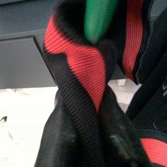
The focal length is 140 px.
How far does the camera sit from the point at column 93, row 34?
a) 6.5 centimetres
b) 4.5 centimetres
Answer: a)
How far does the camera sit from the red-lined ribbed collar at column 79, row 66?
a) 5.9 centimetres
b) 4.1 centimetres
Answer: a)
How far does the camera sit from the point at column 62, row 62?
a) 6.3 centimetres
b) 11.9 centimetres
c) 3.3 centimetres
d) 1.8 centimetres
Answer: a)
How far does the camera sit from the point at column 41, row 109?
a) 137.4 centimetres
b) 88.1 centimetres
Answer: b)
How far does the camera sit from the point at column 41, row 146?
a) 5.3 centimetres
b) 11.1 centimetres
Answer: a)
How far does the camera sit from the point at column 115, row 101?
a) 4.3 centimetres
b) 10.5 centimetres
c) 16.4 centimetres
d) 6.7 centimetres
Answer: d)
